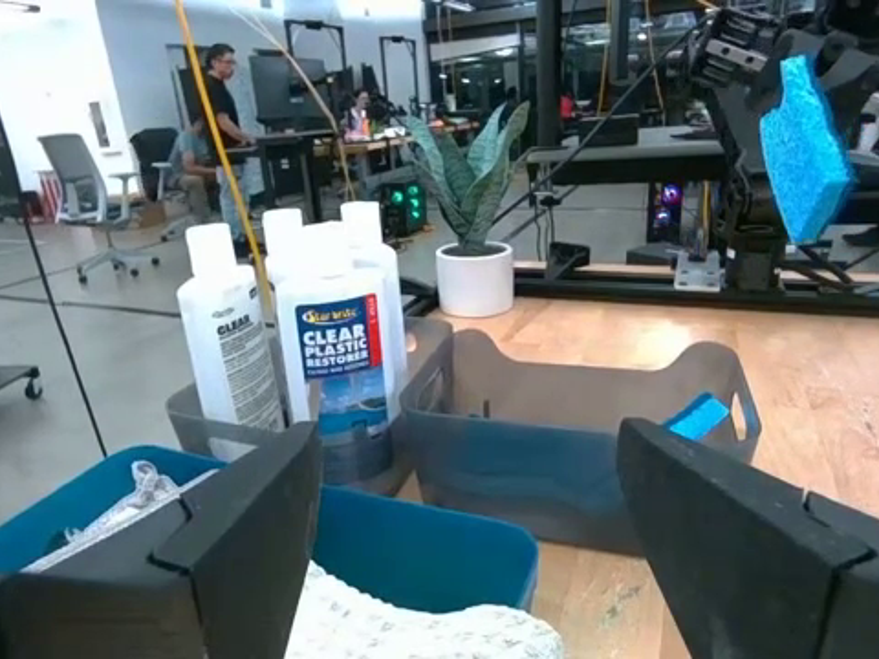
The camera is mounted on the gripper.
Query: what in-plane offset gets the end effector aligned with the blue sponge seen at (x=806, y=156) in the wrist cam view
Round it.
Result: right: 22 cm, up: 4 cm
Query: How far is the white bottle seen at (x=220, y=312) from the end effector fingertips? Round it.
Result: about 28 cm
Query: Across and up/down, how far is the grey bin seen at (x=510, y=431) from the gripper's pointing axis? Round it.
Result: right: 4 cm, down: 10 cm
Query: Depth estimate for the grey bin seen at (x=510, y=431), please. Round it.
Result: about 31 cm
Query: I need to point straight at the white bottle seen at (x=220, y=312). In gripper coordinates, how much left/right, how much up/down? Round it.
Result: left: 13 cm, down: 5 cm
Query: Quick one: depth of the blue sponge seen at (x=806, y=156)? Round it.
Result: about 35 cm
